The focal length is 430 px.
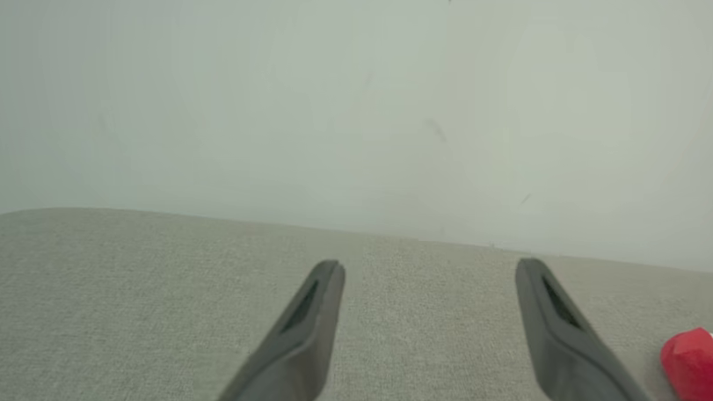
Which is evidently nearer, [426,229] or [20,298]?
[20,298]

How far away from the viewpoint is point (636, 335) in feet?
1.036

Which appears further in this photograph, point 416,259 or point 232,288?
point 416,259

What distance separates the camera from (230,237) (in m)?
0.395

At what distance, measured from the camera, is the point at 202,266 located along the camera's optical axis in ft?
1.133

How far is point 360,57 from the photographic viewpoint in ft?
1.826

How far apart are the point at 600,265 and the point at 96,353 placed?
1.479ft

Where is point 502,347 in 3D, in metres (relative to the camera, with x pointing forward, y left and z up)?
(0.285, -0.099, -0.101)

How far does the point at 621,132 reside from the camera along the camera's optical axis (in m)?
0.602

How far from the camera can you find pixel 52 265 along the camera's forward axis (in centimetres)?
33.6

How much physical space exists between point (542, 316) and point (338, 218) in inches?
22.47

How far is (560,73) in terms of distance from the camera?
0.567m

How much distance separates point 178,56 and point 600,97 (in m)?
0.560

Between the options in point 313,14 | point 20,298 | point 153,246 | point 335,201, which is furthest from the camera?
point 335,201

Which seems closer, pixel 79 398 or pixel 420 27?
pixel 79 398

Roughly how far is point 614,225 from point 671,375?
48.1 centimetres

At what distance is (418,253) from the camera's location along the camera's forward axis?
0.408m

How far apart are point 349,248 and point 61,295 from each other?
21.0 cm

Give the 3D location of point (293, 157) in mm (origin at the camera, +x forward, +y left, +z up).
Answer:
(607, 85, 57)

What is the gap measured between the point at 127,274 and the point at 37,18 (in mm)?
392

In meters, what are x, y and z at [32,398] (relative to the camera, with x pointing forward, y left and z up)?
(0.227, 0.159, -0.098)

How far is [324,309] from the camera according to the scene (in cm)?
9.0

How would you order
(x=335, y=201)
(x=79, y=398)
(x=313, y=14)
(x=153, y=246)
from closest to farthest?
(x=79, y=398), (x=153, y=246), (x=313, y=14), (x=335, y=201)
